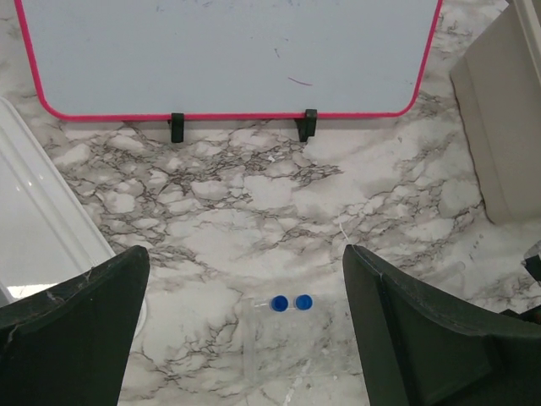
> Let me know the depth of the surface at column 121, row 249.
36.2 cm
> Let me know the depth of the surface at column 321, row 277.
40.8 cm
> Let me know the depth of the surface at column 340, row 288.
41.1 cm
